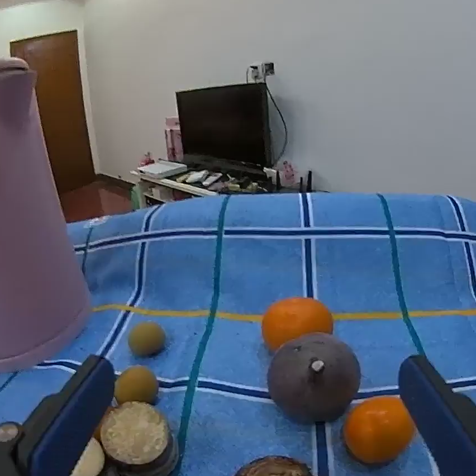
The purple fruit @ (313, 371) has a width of 4.9 cm.
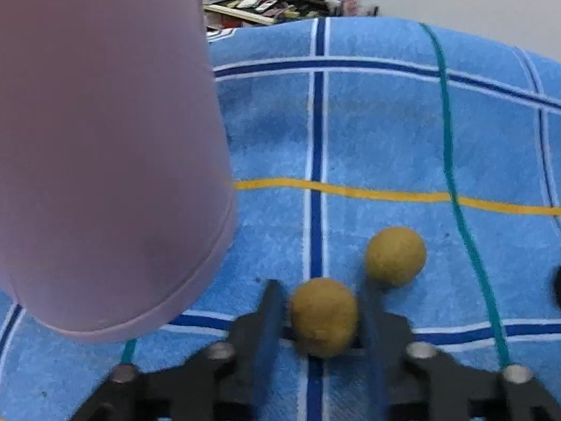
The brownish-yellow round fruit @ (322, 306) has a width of 2.3 cm.
